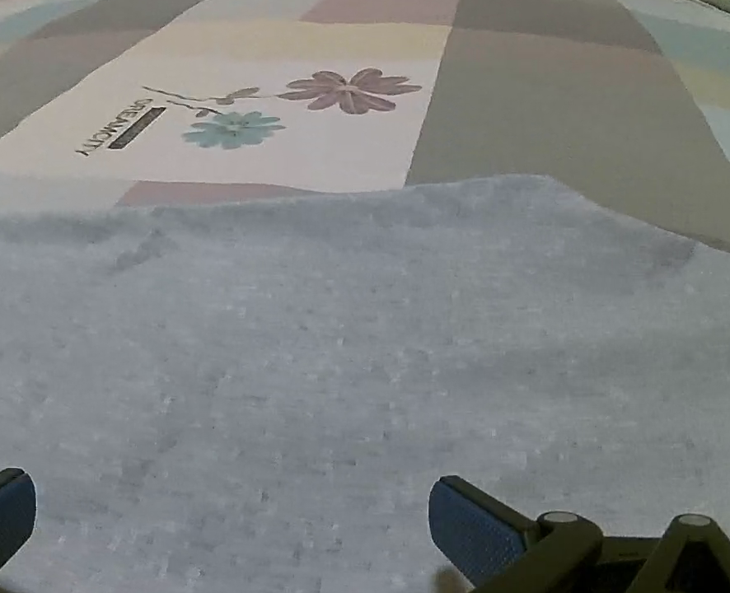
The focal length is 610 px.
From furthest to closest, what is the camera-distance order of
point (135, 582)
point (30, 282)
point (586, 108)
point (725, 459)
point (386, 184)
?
1. point (586, 108)
2. point (386, 184)
3. point (30, 282)
4. point (725, 459)
5. point (135, 582)

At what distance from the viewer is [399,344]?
9.78 inches

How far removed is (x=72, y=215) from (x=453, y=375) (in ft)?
0.752

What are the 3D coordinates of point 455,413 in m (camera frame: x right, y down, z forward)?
(0.034, 0.042, 0.221)

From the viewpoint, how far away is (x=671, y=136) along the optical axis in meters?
0.423

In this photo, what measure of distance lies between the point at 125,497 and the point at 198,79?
1.389ft

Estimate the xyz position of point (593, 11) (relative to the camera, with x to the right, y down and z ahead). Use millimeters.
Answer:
(320, -375, 719)

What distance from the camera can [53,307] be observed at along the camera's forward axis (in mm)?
268

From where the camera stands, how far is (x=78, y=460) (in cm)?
20.1

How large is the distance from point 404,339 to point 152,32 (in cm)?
58.7

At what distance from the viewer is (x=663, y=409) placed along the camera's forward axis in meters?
0.219

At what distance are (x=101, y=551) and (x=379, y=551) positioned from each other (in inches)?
3.56

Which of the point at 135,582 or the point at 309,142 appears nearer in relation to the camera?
the point at 135,582

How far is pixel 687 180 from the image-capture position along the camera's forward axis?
36.9 centimetres

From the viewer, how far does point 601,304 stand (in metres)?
0.263

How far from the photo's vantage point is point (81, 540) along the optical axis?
0.580ft

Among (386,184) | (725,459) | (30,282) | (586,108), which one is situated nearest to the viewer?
(725,459)

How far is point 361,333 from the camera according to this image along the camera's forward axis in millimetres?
254

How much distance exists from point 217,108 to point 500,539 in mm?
431

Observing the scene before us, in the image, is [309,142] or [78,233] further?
[309,142]

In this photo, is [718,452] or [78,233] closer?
[718,452]

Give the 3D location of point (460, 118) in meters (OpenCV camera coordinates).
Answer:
(0.073, -0.129, 0.434)

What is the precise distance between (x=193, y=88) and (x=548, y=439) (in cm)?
42.5
